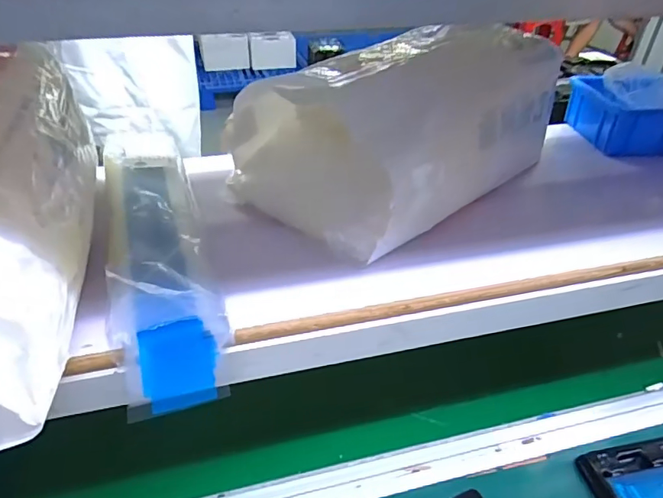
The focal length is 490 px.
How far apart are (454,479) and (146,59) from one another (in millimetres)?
1089

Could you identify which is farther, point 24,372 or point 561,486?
point 561,486

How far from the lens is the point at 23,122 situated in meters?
0.357

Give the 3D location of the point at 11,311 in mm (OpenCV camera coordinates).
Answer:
(-180, 35, 274)

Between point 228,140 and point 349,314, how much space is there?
23.8cm

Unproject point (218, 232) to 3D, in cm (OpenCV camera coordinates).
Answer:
(-10.5, -1.5, 45.1)

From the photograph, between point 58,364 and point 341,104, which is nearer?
point 58,364

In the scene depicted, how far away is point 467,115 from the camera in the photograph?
43.3 cm

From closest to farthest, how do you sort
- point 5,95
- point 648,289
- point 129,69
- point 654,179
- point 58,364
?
point 58,364
point 5,95
point 648,289
point 654,179
point 129,69

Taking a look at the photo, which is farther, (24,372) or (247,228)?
(247,228)

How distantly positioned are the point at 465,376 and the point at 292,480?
0.272 m

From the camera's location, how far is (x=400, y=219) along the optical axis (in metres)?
0.418

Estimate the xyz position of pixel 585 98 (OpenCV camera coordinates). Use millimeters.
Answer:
(335, -198, 644)

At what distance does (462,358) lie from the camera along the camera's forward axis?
2.126ft

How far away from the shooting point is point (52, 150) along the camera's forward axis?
0.364m

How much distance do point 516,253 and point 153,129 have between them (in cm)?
98.0

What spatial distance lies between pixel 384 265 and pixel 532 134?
10.23 inches

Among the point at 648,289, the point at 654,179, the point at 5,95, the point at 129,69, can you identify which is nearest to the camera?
the point at 5,95

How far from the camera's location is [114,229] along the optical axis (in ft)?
1.426

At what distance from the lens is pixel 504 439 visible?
0.558m

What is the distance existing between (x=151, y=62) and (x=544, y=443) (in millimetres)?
1113

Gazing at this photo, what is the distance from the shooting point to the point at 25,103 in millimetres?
378

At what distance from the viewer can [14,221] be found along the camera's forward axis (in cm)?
29.9
